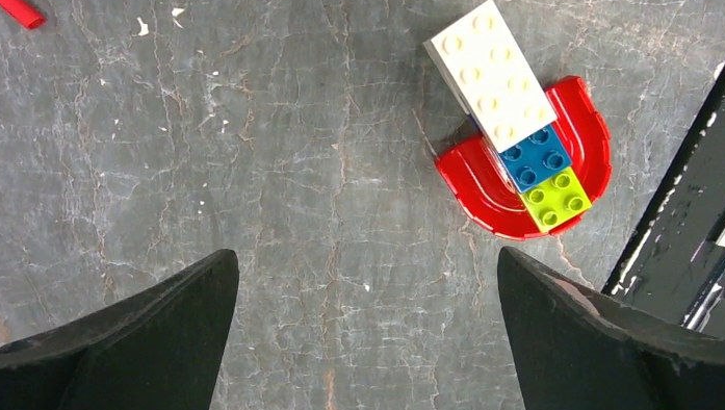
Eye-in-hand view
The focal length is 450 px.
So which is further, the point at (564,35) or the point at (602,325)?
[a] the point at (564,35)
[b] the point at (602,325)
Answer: a
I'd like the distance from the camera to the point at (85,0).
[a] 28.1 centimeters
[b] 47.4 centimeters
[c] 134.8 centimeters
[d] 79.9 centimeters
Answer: a
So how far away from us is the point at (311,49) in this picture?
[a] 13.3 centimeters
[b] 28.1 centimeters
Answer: b
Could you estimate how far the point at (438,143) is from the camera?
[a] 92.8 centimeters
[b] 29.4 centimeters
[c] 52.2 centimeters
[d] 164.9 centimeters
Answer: b
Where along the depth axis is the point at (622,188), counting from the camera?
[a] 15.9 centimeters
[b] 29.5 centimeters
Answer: b
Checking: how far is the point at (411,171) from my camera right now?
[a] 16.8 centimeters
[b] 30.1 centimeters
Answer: b
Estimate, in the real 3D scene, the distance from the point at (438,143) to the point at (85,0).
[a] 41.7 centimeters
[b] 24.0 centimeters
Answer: b
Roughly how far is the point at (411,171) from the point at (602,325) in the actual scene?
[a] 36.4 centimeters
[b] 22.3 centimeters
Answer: b
